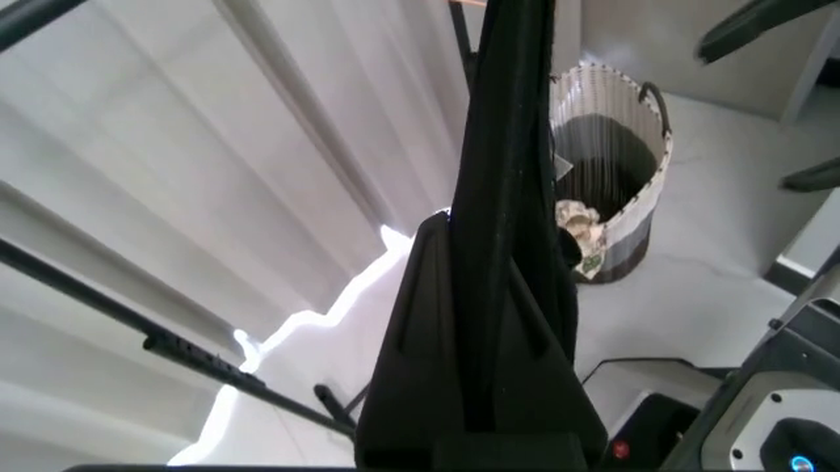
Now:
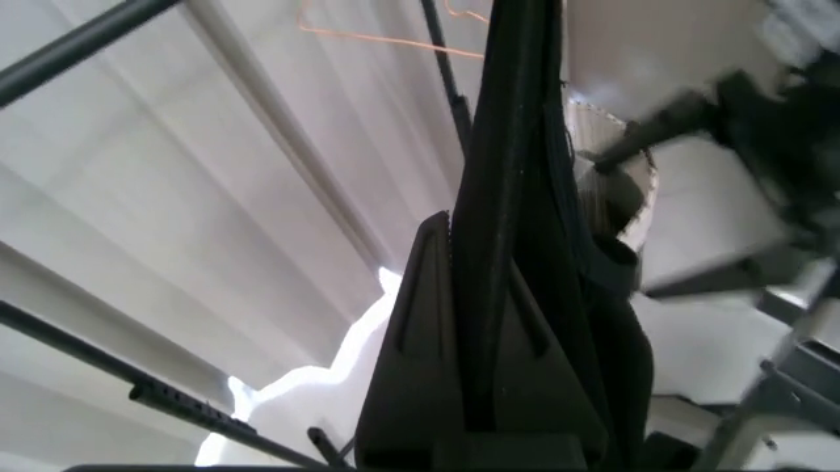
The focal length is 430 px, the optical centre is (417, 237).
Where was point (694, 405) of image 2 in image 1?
[694, 369]
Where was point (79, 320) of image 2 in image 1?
[93, 277]
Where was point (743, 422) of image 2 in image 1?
[749, 378]
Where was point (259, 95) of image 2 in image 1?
[267, 51]
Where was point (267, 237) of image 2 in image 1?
[275, 198]
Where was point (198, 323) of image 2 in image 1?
[209, 282]
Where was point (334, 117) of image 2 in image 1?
[342, 76]
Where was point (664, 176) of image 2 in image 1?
[679, 140]
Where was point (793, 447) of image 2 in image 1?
[798, 400]
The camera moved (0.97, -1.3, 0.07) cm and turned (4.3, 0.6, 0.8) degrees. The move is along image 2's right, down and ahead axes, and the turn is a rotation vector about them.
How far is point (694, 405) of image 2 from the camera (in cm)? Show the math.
Match in image 1: (694, 369)
Lens distortion: small
Without the rotation = (694, 369) rotated by (-4.3, -0.6, -0.8) degrees = (697, 400)
Disparity in y = 400 - 405 = -5 px, too small to triangulate
Depth ≈ 85.4 cm
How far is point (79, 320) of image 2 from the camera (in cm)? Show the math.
Match in image 1: (93, 277)
Lens distortion: small
Without the rotation = (93, 277) rotated by (-4.3, -0.6, -0.8) degrees = (83, 315)
Disparity in y = 315 - 320 = -5 px, too small to triangulate
Depth ≈ 85.1 cm
